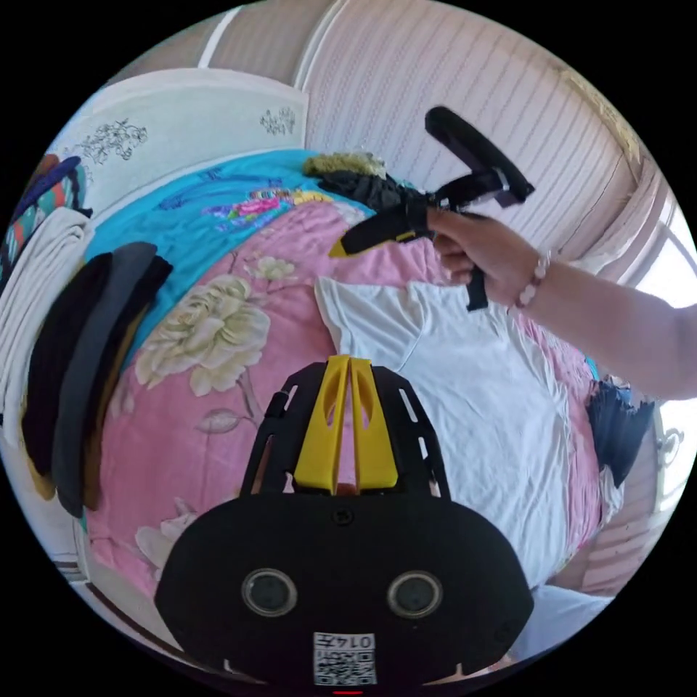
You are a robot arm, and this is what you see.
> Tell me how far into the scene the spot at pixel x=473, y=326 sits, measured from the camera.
38 cm
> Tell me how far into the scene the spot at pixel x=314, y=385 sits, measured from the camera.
10 cm
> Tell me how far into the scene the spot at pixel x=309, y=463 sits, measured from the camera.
6 cm
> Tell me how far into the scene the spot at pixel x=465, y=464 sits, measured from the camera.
22 cm
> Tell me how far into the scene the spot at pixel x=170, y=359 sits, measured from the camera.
18 cm
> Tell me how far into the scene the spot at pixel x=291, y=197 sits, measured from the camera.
50 cm
